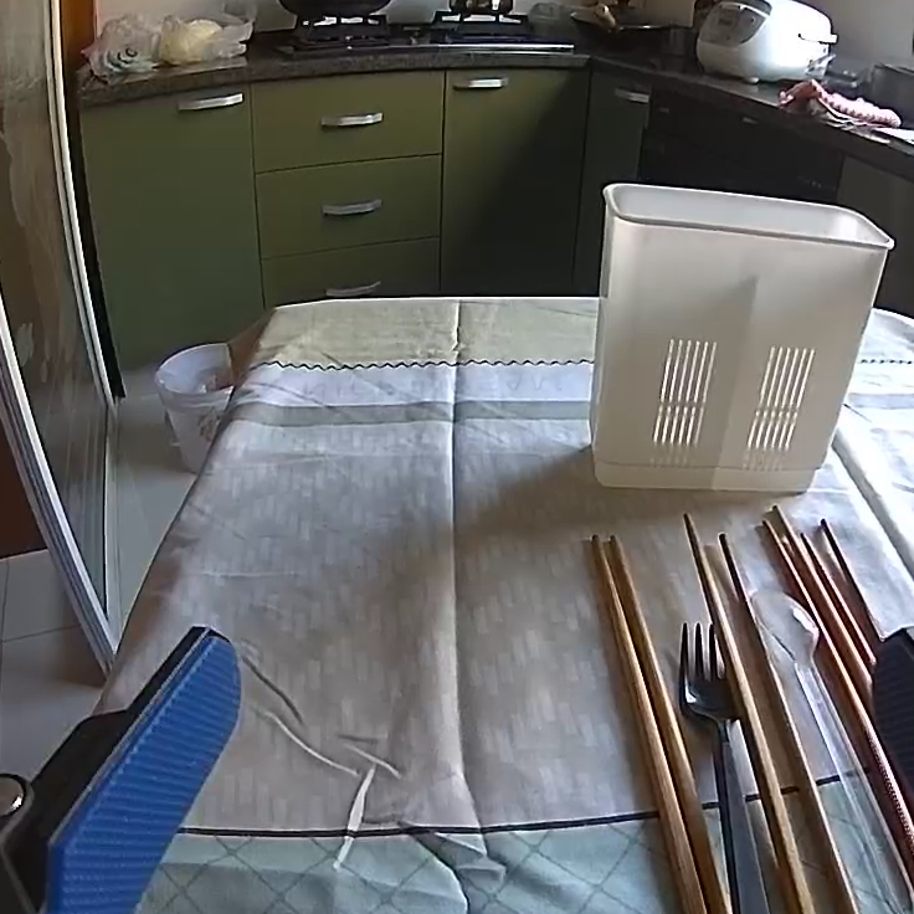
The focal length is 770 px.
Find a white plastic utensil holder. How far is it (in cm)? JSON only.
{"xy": [734, 345], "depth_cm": 38.0}
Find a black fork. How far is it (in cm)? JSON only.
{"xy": [722, 768], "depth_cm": 27.7}
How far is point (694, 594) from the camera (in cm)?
36.5
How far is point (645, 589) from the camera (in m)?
0.366
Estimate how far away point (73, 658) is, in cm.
108.6
